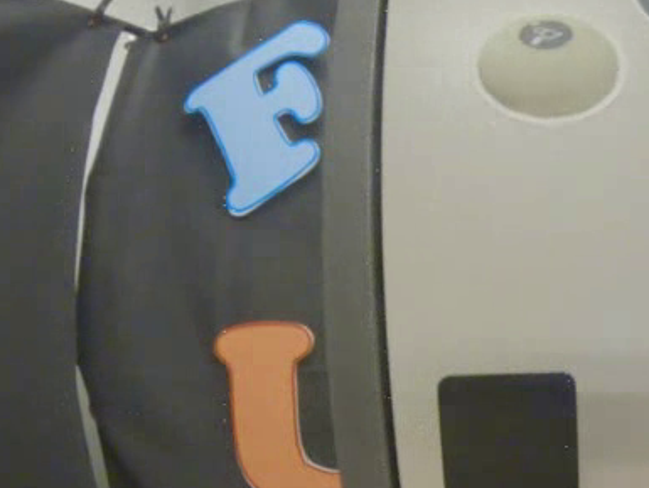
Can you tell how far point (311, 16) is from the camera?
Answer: about 91.7 centimeters
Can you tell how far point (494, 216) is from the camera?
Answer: about 15.1 centimeters
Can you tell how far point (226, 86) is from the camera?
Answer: about 93.4 centimeters
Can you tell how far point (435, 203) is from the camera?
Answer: about 15.8 centimeters
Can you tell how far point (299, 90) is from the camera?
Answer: about 86.9 centimeters
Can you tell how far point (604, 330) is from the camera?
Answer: about 13.2 centimeters
